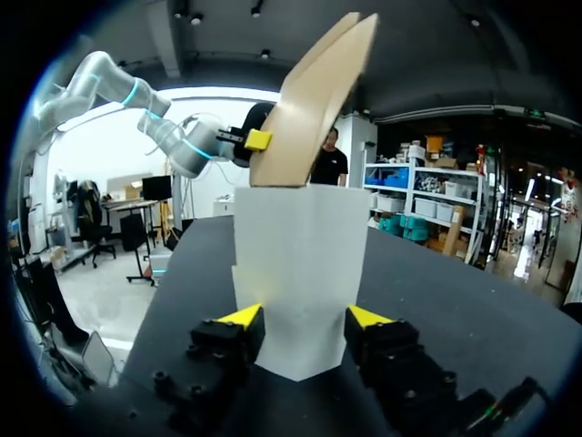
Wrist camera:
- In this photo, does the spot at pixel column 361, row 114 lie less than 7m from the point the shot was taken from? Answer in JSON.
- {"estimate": true}
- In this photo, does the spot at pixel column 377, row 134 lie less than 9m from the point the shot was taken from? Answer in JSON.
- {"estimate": true}
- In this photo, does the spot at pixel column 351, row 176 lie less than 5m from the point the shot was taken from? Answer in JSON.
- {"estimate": true}
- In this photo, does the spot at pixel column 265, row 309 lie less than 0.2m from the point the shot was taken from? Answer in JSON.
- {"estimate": true}
